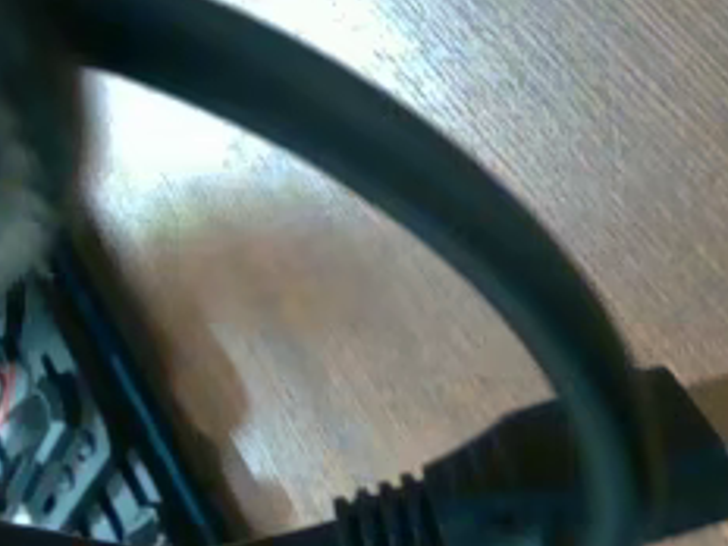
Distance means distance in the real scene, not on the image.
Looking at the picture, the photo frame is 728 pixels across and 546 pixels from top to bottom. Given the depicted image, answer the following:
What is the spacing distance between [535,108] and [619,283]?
52 millimetres

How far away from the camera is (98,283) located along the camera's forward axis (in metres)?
0.415

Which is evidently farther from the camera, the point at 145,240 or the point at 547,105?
the point at 145,240

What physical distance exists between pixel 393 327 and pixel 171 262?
4.42 inches

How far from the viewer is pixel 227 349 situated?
359 millimetres

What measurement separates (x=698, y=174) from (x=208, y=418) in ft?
0.658

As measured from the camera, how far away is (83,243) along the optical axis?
422mm

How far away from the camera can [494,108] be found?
27.8 cm

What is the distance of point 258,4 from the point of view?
34.3cm

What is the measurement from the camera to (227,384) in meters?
0.360

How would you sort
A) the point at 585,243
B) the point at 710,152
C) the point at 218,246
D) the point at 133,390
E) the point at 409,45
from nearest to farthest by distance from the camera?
the point at 710,152 < the point at 585,243 < the point at 409,45 < the point at 218,246 < the point at 133,390

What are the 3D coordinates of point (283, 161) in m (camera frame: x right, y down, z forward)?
(-0.026, -0.037, 0.337)

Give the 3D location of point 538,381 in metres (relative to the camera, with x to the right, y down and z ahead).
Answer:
(0.046, 0.029, 0.270)

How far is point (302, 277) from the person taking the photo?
33.2cm

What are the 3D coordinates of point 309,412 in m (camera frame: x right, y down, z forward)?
(-0.018, 0.045, 0.332)

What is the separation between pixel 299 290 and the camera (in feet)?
1.094

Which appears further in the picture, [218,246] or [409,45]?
[218,246]

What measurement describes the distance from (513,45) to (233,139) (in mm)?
118

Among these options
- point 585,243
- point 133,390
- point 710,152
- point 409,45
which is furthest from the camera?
point 133,390

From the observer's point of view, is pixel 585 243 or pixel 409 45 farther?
pixel 409 45

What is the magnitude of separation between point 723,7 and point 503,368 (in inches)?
4.23

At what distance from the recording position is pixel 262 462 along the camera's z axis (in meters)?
0.349

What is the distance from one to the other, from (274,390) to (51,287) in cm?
11.2
